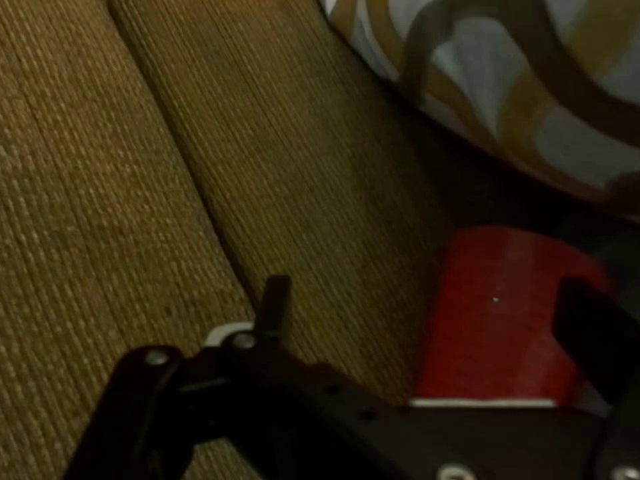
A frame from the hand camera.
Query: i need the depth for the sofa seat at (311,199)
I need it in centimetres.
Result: 25.5 cm from the camera.
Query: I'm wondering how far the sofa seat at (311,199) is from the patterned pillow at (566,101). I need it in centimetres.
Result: Estimated: 12.6 cm.
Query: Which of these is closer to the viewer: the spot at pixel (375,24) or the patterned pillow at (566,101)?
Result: The patterned pillow at (566,101), it seems.
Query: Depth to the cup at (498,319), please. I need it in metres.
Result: Depth: 0.208 m.
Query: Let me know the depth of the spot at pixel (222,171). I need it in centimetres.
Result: I'd say 24.3 cm.
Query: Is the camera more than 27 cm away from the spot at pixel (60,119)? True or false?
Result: False.
